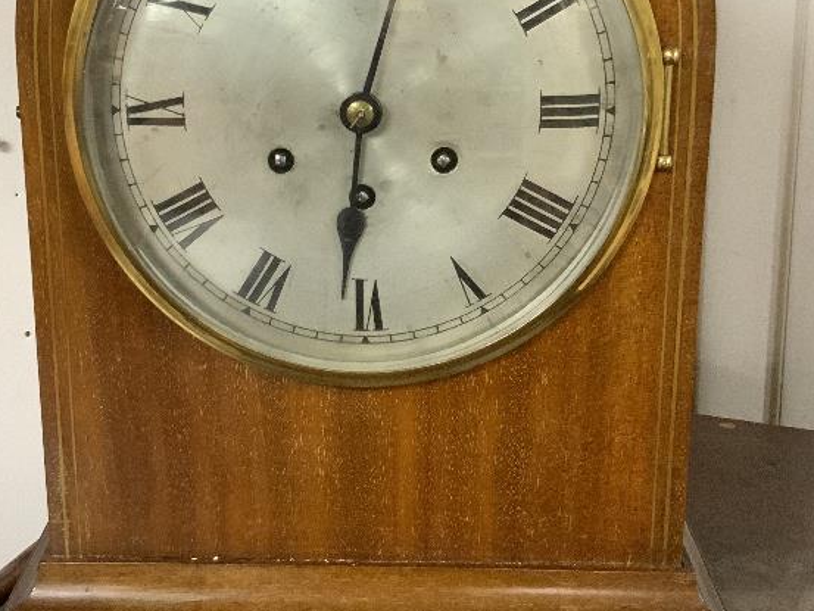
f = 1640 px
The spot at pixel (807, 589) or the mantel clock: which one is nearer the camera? mantel clock
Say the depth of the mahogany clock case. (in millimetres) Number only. 630
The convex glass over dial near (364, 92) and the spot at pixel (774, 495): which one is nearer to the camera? convex glass over dial near (364, 92)
